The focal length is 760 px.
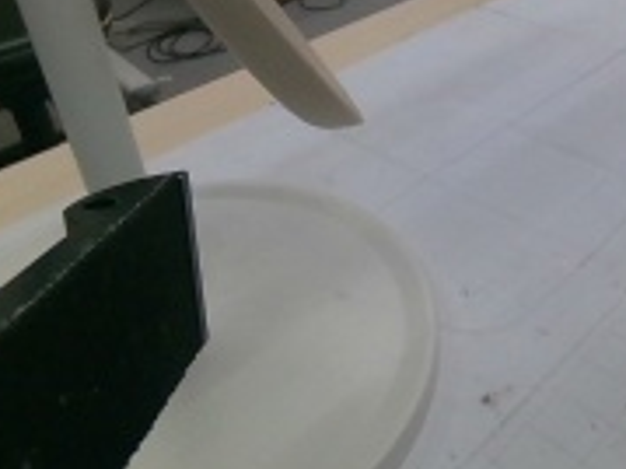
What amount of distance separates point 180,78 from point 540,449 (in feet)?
5.968

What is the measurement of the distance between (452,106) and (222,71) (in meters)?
1.594

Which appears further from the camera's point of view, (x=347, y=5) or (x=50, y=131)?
(x=347, y=5)

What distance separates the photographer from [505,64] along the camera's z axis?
1.608ft

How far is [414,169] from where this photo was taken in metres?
0.405

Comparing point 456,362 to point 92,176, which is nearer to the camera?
point 92,176

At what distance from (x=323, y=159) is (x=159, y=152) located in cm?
9.4

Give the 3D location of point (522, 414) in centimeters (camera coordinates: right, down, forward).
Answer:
(7.7, 6.6, 27.4)

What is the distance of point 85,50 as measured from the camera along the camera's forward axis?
232mm

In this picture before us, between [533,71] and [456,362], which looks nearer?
[456,362]

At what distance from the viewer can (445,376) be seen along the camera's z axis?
29.3 cm

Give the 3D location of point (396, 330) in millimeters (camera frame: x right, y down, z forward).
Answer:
(34, 37, 302)

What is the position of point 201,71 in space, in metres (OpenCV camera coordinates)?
(-0.276, -0.417, 1.999)

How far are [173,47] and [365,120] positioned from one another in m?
1.782

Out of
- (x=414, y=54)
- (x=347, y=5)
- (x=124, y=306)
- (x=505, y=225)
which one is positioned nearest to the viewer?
(x=124, y=306)

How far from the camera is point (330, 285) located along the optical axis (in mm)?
328

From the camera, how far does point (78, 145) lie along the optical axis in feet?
0.828

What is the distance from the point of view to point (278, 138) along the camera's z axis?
446 millimetres

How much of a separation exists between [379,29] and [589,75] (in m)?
0.163

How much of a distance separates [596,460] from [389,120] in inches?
9.73

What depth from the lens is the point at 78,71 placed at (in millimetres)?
235

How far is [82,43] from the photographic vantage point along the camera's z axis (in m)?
0.230

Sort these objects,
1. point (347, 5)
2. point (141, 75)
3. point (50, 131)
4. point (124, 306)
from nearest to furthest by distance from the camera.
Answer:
point (124, 306) → point (50, 131) → point (141, 75) → point (347, 5)
